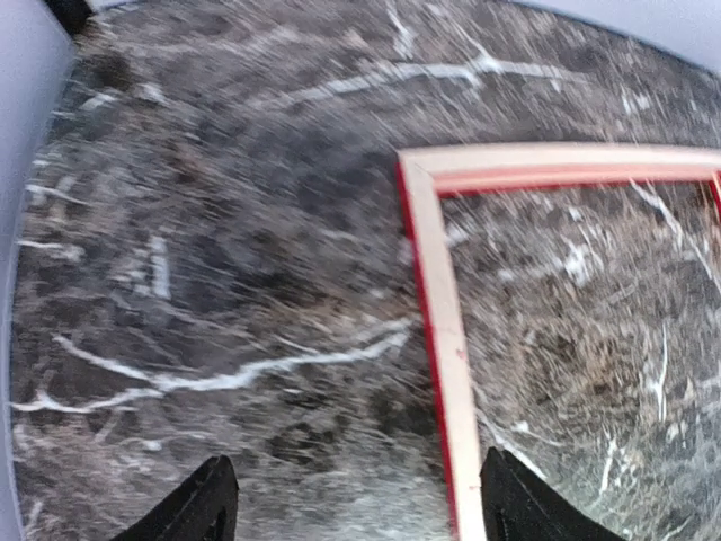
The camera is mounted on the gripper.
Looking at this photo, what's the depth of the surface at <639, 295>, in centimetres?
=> The camera is 22.4 cm from the surface at <639, 295>.
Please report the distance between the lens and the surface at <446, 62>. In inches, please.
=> 9.9 in from the camera.
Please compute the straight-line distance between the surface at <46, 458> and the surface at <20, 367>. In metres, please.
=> Roughly 0.065 m in a straight line.
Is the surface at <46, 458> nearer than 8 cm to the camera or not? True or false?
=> false
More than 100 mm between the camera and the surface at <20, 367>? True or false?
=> true
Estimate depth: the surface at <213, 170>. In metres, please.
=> Depth: 0.228 m.
